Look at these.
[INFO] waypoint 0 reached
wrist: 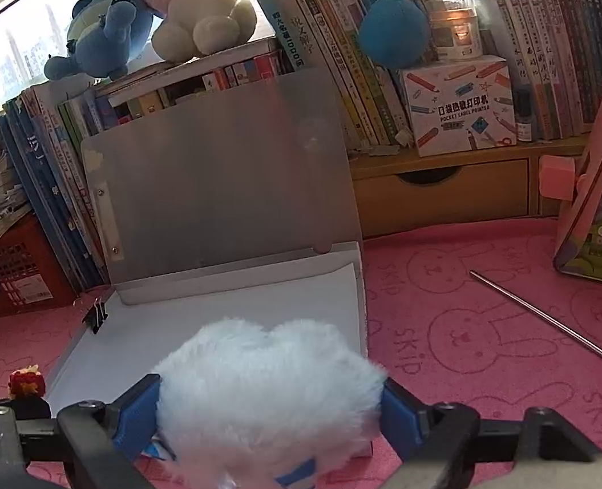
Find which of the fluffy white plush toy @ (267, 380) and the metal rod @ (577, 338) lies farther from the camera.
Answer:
metal rod
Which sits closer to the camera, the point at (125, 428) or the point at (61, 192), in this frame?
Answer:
point at (125, 428)
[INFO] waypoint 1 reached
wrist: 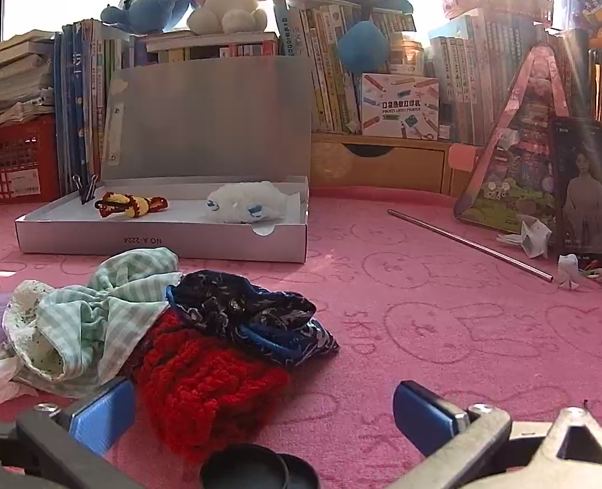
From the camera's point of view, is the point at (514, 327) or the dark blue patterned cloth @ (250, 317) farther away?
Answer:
point at (514, 327)
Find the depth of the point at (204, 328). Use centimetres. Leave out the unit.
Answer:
17.7
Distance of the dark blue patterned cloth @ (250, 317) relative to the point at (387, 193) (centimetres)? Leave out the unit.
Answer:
47.0
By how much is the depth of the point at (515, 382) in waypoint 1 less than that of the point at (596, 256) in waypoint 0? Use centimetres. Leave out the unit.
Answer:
11.2
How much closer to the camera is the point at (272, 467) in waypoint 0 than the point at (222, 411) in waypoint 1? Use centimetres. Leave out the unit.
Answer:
4.4
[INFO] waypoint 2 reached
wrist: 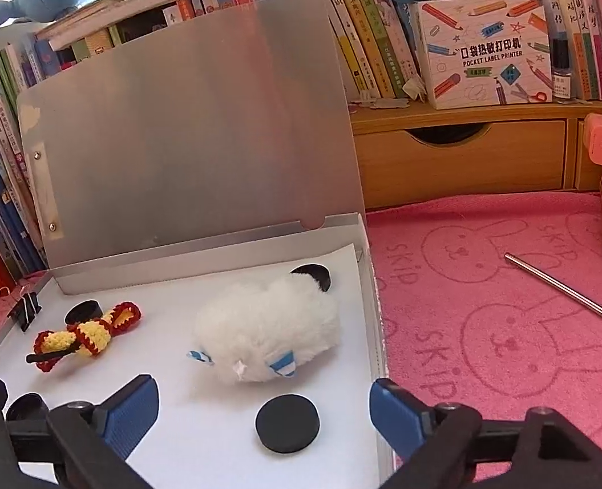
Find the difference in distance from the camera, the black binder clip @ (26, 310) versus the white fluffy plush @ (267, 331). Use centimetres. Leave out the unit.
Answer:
8.9
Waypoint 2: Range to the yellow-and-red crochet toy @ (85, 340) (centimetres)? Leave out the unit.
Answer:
27.6
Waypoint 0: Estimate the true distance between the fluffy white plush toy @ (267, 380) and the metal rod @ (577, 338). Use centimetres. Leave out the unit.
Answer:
29.3
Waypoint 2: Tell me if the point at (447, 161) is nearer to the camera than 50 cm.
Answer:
Yep
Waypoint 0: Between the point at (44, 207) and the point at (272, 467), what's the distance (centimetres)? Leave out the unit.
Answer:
52.0
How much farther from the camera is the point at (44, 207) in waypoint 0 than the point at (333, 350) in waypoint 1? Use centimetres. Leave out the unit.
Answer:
24.5
